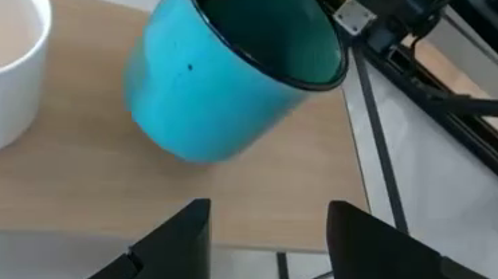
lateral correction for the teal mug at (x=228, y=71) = left
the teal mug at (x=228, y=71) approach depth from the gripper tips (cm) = 10
